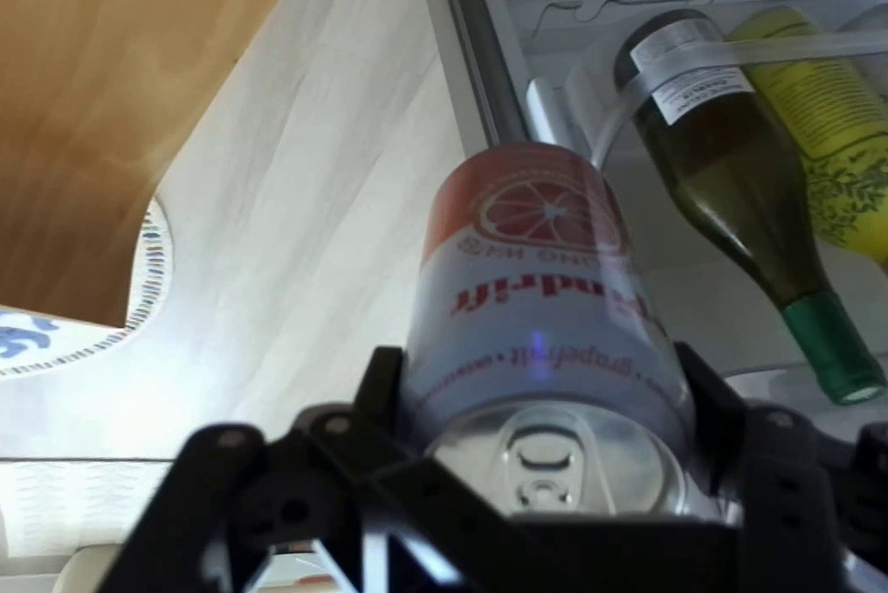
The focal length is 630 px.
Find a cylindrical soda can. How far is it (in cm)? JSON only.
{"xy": [549, 403], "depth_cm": 12.0}
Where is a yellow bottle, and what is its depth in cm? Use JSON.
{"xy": [866, 162], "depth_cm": 38.5}
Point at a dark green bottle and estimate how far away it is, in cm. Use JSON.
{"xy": [721, 149], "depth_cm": 40.8}
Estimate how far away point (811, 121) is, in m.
0.413
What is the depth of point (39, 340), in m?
1.843
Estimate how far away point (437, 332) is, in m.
0.140
